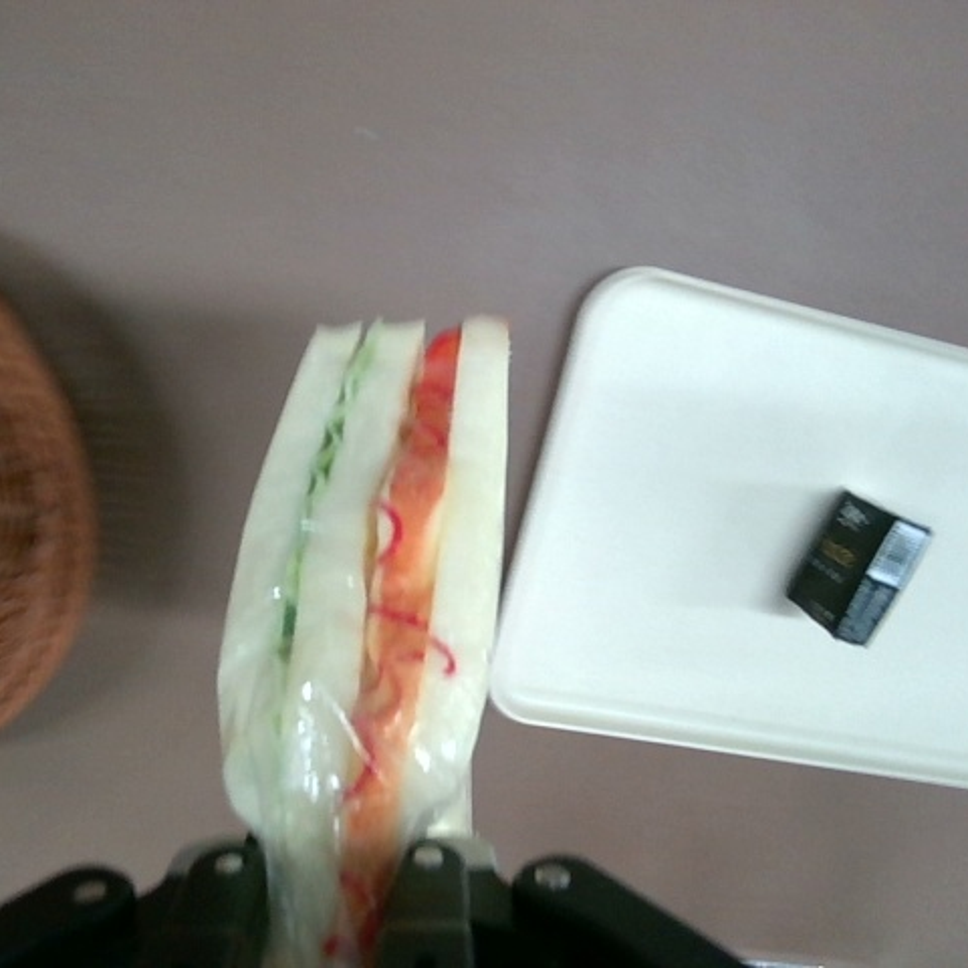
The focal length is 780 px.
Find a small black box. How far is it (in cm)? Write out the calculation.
Position in the image: (862, 559)
Opposite edges: (824, 626), (887, 513)
Apparent span = √((887 − 824)² + (626 − 513)²) = 129 px
Physical span ≈ 6.9 cm
Depth = focal length × physical span / apparent span = 780 × 6.9 / 129 = 41.7 cm
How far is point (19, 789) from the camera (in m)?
0.454
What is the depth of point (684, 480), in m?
0.438
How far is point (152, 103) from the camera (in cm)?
35.9
